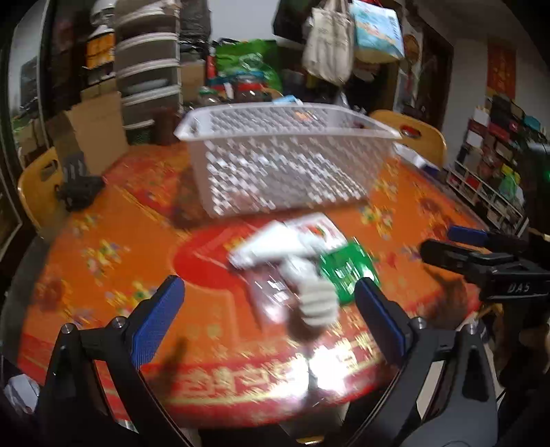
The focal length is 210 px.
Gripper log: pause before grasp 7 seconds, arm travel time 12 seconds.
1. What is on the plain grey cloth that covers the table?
The table's covering isn't plain grey; it's orange-red with a floral pattern.
2. Tell me the distance from the viewpoint to the basket at [285, 161]. Roughly is fine. Reply in plain English.
The basket at [285, 161] has a depth from the camera of 9 inches.
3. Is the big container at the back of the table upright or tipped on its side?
It is standing upright.
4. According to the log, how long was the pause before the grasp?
7 seconds
5. So how far is the desk at [113, 247] from the basket at [285, 161]? Roughly is fine. Reply in plain English.
The segment joining the desk at [113, 247] and the basket at [285, 161] has a length of 10 inches.
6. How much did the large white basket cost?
The photo can't show what the basket cost.
